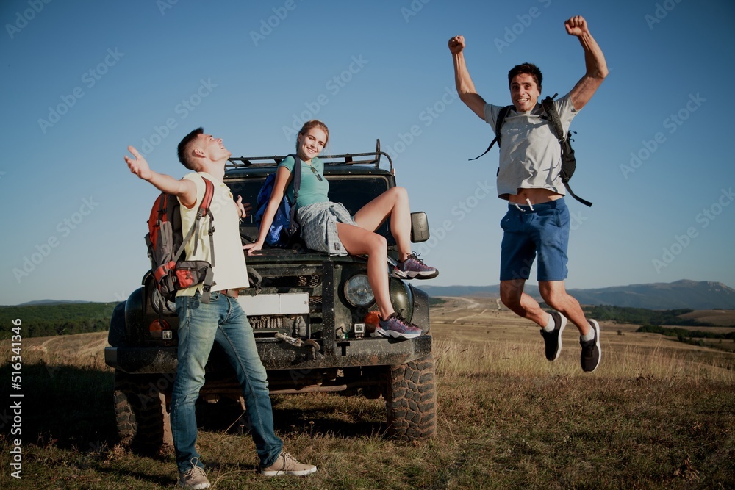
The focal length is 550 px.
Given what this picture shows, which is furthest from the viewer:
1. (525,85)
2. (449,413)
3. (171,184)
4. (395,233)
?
(449,413)

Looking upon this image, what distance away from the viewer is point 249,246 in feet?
13.1

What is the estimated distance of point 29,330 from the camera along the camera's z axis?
38.4 feet

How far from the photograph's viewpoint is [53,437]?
4.76m

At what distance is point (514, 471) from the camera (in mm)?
3432

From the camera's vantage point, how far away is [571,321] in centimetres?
363

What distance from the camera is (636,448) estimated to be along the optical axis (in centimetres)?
382

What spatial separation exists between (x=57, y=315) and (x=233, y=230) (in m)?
10.6

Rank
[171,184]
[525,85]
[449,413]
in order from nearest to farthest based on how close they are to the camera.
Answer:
[171,184], [525,85], [449,413]

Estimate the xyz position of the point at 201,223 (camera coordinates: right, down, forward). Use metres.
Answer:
(-0.96, -0.12, 3.20)

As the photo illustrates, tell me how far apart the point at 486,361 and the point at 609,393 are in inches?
112

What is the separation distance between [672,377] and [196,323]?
21.9 feet

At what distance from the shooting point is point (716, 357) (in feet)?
47.9

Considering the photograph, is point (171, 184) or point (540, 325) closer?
point (171, 184)

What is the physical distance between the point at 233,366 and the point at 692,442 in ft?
10.7

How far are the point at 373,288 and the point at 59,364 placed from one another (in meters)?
7.00

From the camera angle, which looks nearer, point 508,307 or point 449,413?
point 508,307

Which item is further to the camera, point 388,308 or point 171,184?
point 388,308

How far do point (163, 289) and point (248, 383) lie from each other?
0.78 m

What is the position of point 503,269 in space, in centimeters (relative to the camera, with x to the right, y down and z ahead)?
(90, 17, 369)

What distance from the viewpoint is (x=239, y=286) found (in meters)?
3.31

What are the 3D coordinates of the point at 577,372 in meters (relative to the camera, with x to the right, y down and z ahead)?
(3.35, 2.04, 8.82)

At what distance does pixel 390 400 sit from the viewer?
4.21m
